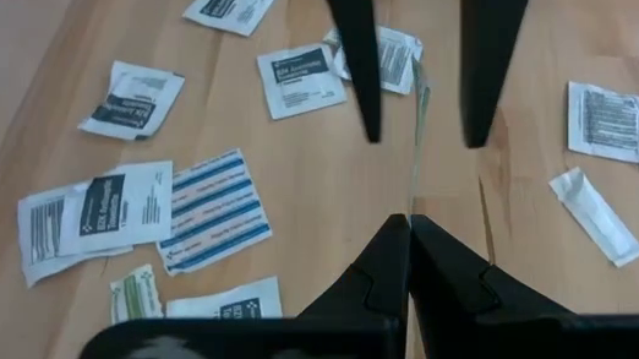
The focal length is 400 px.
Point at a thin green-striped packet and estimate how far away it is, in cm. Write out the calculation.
Pixel: (134, 292)
Opposite edges: (112, 297), (156, 290)
Span in pixels = sqrt((156 - 112)^2 + (297 - 290)^2) = 45 px
True span ≈ 2.3 cm
Distance from the camera = focal length * true span / span in pixels = 400 * 2.3 / 45 = 20.4 cm
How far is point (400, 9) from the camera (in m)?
0.306
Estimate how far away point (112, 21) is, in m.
0.295
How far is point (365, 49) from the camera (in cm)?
9.7
